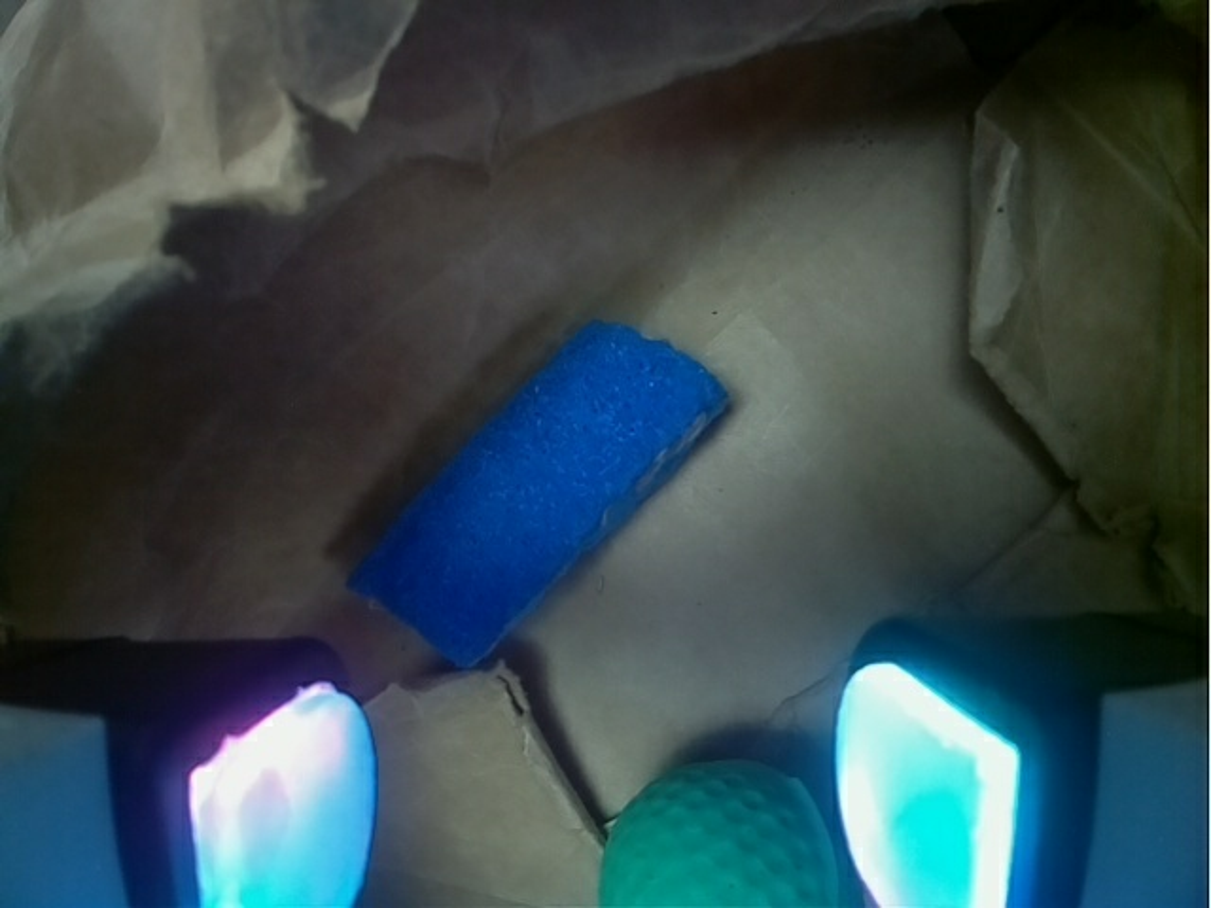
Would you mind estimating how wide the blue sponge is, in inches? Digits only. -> 1
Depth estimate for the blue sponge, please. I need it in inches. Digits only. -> 4
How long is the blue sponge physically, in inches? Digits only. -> 3
